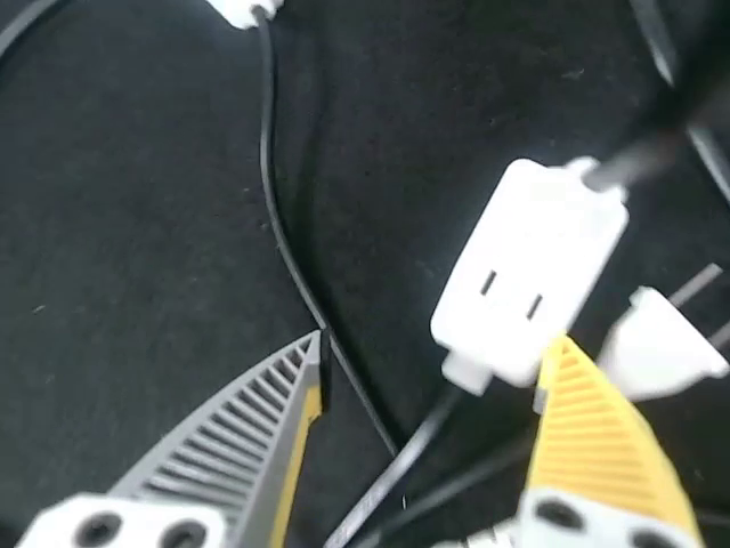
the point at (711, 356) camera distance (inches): 5.0
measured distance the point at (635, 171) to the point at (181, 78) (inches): 5.5
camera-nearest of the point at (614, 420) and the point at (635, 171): point at (614, 420)
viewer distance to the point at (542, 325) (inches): 5.1
